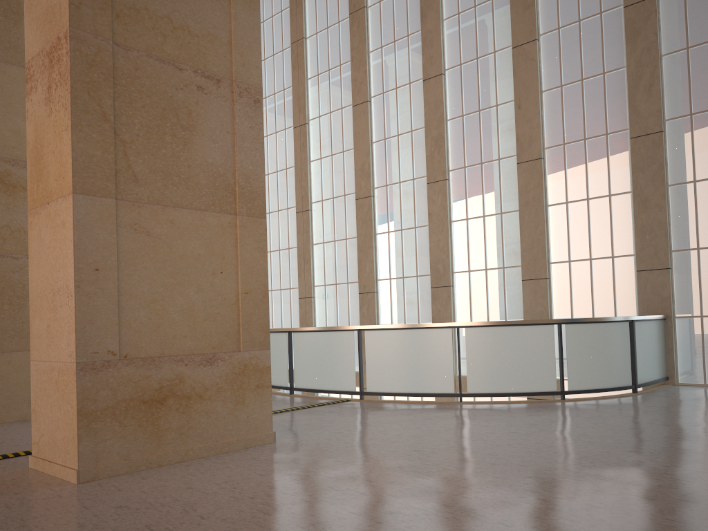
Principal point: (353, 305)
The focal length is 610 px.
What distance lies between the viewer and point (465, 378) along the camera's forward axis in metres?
19.6

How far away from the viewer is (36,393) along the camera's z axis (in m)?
8.24

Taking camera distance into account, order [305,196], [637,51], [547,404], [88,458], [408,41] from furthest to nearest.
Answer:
[305,196] → [408,41] → [637,51] → [547,404] → [88,458]

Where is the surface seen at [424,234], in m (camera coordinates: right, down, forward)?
(2.41, -2.43, 20.80)

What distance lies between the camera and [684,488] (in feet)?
20.6

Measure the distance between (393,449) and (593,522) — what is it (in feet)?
12.3

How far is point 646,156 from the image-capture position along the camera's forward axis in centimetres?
1582

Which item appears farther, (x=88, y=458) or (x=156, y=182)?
(x=156, y=182)

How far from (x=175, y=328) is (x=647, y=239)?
1260 cm

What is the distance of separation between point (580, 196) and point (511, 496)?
12947 mm

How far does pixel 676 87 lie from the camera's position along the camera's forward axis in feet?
50.8

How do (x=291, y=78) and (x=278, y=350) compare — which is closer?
(x=278, y=350)

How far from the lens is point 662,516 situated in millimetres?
5431

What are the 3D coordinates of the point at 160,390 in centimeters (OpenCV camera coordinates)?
(-259, 114, 821)

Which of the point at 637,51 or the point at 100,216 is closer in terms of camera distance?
the point at 100,216

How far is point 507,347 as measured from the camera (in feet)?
43.5

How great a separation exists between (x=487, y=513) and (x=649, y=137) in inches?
530

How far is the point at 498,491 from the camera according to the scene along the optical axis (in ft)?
21.1

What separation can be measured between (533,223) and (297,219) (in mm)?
10373

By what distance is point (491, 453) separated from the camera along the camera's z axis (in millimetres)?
8219

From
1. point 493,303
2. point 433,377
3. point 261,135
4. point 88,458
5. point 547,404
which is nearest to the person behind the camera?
point 88,458

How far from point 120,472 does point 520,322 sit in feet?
28.5

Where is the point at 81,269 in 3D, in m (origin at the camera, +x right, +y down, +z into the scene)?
(-3.35, -0.44, 7.51)
